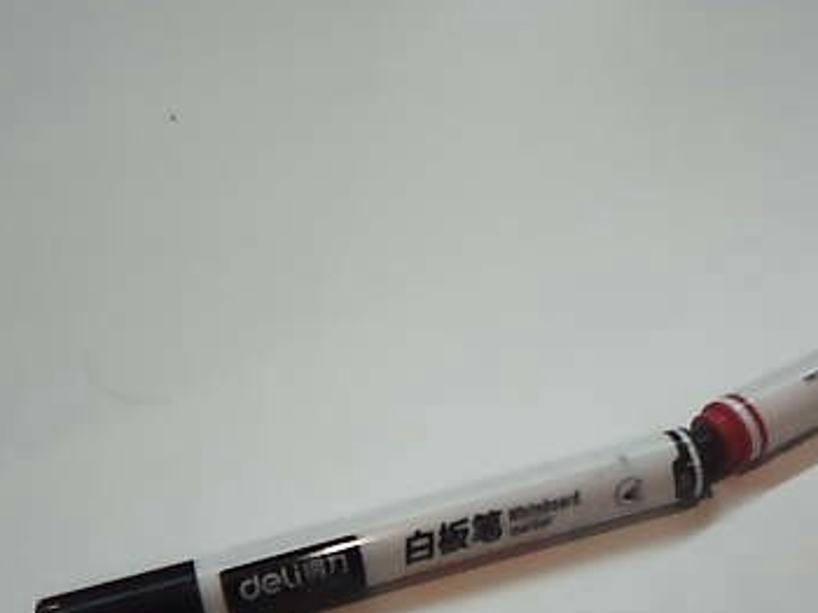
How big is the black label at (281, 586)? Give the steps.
True size ~ 2.7 cm
Opposite edges: (228, 602), (363, 563)
Size in the image = sqrt((363 - 228)**2 + (602 - 563)**2) = 141 px
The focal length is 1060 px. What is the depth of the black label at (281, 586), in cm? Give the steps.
Distance = focal length * true size / size in the image = 1060 * 2.7 / 141 = 20.3 cm
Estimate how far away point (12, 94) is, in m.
0.382
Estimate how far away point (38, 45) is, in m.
0.409
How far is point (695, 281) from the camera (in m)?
0.285
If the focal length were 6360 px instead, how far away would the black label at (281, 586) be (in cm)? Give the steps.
Distance = focal length * true size / size in the image = 6360 * 2.7 / 141 = 121.8 cm
